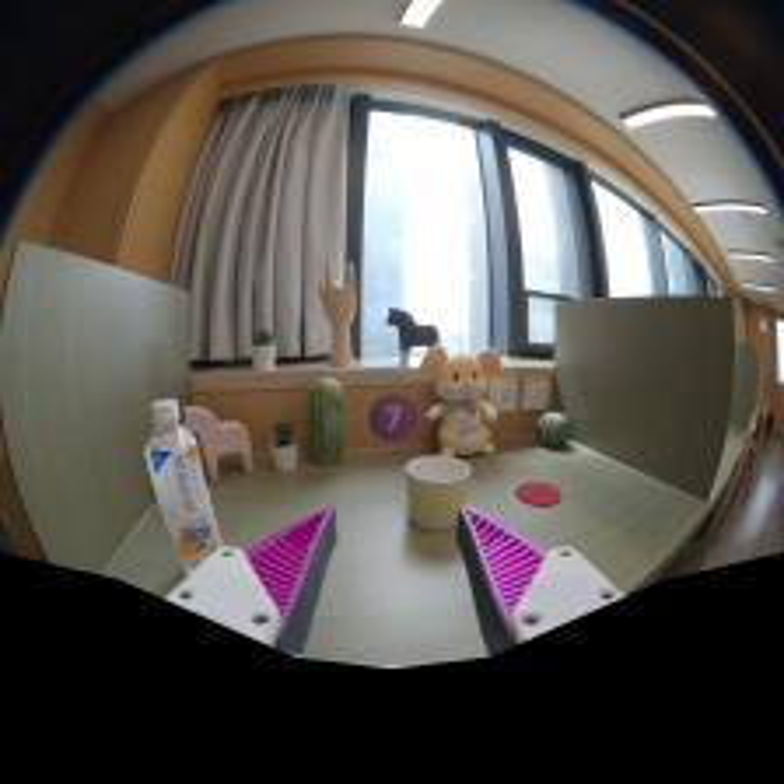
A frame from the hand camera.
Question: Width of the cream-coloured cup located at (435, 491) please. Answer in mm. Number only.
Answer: 78

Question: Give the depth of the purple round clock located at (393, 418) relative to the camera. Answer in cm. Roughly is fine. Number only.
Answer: 74

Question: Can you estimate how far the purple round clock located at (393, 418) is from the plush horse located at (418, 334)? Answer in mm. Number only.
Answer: 230

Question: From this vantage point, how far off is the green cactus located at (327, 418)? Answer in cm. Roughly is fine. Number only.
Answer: 62

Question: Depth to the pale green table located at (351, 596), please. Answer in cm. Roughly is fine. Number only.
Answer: 28

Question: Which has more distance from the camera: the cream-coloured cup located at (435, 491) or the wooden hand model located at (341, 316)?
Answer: wooden hand model

